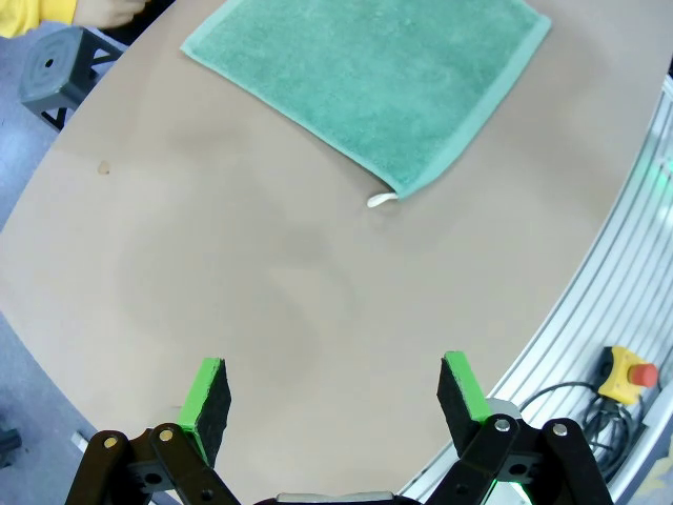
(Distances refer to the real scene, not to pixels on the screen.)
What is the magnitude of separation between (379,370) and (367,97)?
28.6 cm

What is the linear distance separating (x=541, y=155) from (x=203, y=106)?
15.15 inches

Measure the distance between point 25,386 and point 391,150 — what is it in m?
1.690

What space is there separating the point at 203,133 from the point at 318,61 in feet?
0.487

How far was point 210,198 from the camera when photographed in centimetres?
37.9

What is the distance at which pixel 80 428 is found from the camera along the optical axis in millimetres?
1151

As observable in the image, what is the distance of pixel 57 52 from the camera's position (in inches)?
32.66

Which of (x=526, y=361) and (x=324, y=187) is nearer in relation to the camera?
(x=324, y=187)

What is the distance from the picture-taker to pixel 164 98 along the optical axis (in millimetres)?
383

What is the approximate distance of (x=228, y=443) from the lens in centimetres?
37.0

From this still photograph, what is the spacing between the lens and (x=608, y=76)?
38.9 cm

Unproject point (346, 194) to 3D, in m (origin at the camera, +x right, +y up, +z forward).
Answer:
(0.011, 0.065, 0.380)

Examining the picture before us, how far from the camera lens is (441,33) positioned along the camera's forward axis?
0.386 meters

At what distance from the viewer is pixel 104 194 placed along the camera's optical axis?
0.379 m

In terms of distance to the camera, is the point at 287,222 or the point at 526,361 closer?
the point at 287,222

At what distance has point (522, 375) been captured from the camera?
50.9 centimetres

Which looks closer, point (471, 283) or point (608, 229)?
point (471, 283)

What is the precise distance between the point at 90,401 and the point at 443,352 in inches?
16.16

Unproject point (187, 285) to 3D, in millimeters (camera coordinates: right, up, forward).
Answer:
(-153, -28, 376)

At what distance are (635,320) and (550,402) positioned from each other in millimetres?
219

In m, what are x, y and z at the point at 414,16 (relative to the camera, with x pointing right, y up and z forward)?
(0.095, 0.290, 0.387)
